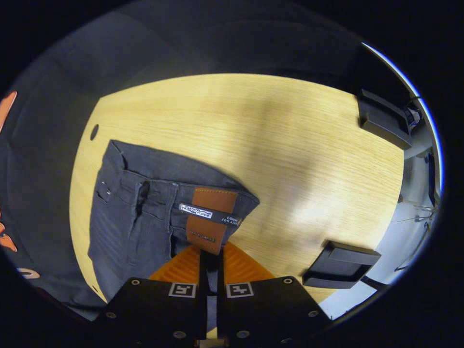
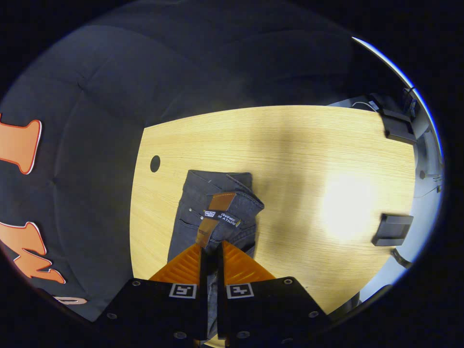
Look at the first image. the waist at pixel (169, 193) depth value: 15 cm
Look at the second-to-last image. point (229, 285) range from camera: 6 cm
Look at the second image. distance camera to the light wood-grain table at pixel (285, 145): 26 cm
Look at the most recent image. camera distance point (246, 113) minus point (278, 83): -41 cm
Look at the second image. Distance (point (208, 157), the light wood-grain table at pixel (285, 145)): 17 cm
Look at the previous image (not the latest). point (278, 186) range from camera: 15 cm
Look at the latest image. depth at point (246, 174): 28 cm
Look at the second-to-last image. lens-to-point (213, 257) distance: 11 cm
